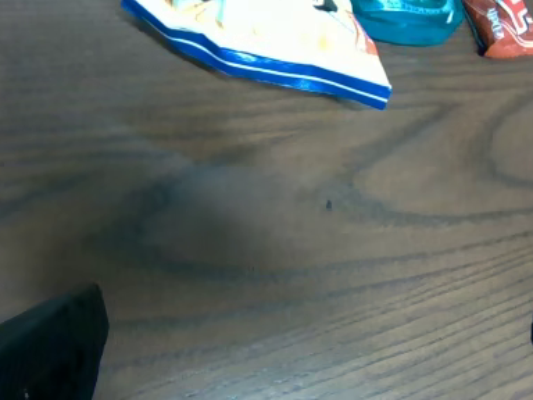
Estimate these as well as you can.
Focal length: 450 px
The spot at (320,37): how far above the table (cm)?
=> 3.4 cm.
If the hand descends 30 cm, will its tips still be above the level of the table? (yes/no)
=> No.
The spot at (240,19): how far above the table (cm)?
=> 4.4 cm.
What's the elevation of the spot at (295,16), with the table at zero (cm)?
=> 3.8 cm.
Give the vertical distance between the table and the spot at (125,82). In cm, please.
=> 0.0 cm.
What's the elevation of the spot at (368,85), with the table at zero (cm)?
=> 2.1 cm.
